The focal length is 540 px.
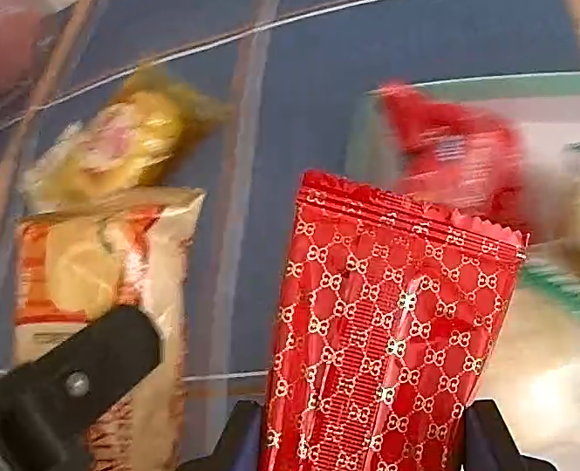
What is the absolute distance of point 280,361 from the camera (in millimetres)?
116

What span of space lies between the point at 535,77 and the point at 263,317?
0.166m

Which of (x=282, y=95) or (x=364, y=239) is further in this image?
(x=282, y=95)

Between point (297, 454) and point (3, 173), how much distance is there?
390 millimetres

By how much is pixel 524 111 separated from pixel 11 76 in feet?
1.446

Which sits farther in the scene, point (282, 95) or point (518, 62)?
point (282, 95)

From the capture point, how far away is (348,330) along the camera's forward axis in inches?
4.63

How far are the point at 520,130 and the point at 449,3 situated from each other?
0.106 metres

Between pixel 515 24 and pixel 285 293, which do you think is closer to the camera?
pixel 285 293

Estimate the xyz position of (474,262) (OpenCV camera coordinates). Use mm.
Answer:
(43, 6, 121)

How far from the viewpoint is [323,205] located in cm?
12.8

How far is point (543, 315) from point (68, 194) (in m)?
0.265

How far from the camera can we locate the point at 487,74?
0.254 m

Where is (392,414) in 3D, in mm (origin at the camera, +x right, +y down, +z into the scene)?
(22, 39, 112)

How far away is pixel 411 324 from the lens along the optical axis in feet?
0.385

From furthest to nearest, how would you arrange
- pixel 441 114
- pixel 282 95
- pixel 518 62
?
pixel 282 95, pixel 518 62, pixel 441 114

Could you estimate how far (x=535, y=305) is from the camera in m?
0.161

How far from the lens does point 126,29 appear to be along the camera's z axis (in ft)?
1.378

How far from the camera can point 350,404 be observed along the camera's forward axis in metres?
0.113

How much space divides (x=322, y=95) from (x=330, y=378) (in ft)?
0.678

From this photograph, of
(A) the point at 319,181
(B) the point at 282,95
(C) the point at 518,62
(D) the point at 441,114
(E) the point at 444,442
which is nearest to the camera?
(E) the point at 444,442

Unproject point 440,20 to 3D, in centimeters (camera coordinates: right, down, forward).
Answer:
(8.4, -12.5, 28.3)

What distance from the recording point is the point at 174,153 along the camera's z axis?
1.017 feet
